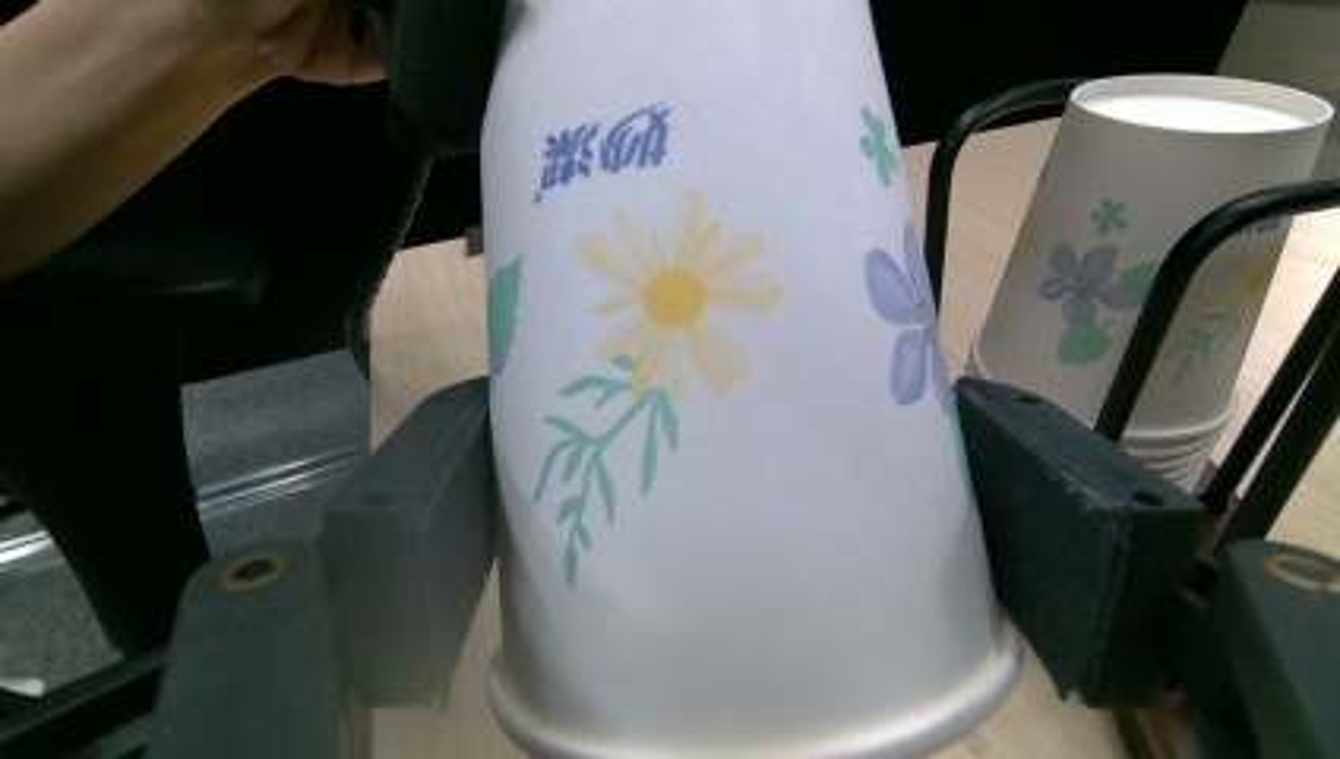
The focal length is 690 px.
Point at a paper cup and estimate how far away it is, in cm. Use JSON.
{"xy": [750, 611], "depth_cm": 5.9}
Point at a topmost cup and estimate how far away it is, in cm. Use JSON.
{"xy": [1174, 143], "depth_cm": 15.2}
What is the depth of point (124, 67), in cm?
23.1
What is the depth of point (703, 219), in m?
0.062
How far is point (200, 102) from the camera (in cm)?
24.7
